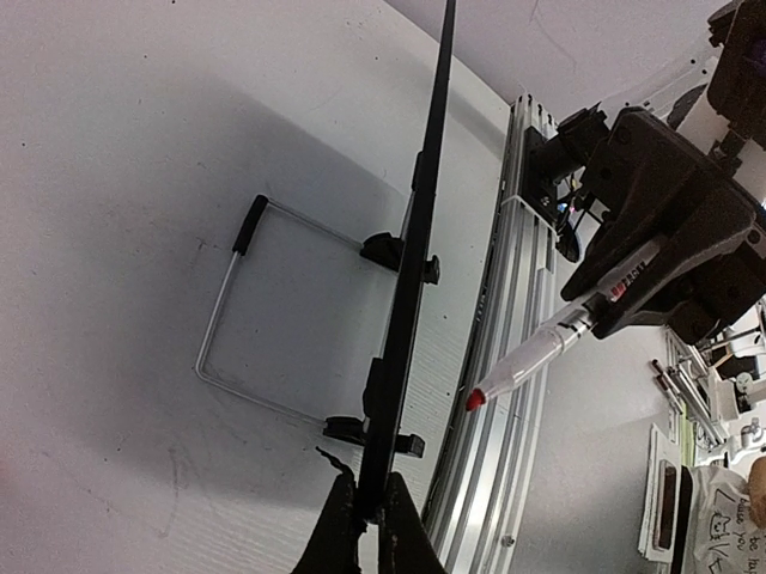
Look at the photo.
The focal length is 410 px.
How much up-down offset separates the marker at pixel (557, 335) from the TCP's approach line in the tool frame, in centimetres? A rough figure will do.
Up: 3 cm.
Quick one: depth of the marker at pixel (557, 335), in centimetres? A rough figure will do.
10 cm.
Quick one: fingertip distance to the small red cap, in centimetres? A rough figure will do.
3 cm.
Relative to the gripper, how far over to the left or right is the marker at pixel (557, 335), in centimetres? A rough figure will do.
Right: 5 cm.
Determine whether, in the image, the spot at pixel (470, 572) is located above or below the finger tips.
Below.
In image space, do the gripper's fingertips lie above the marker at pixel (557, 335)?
No.
